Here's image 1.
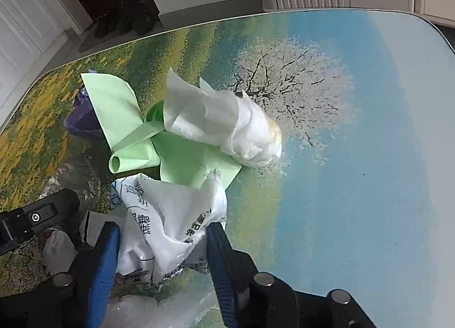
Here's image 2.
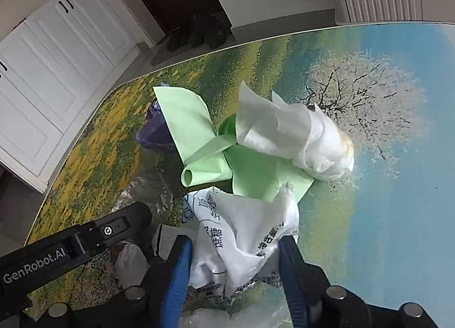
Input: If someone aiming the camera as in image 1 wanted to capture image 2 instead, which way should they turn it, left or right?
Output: left
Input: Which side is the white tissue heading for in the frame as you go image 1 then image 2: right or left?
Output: right
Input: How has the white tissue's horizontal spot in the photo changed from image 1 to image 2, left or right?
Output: right
